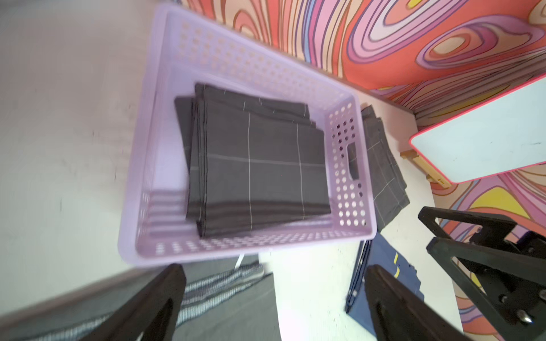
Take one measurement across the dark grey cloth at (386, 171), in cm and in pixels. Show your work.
Physical span ≈ 24.7 cm
Edge pixels: (380, 119), (393, 218)
Apparent span = sqrt((393 - 380)^2 + (218 - 119)^2) = 100 px
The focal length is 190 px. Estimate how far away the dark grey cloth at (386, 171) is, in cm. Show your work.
Depth = focal length * physical span / apparent span = 190 * 24.7 / 100 = 46.9 cm
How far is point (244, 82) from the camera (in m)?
0.321
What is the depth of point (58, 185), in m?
0.195
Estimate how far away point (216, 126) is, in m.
0.273
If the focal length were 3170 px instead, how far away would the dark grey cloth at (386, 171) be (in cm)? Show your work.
Depth = focal length * physical span / apparent span = 3170 * 24.7 / 100 = 783.0 cm
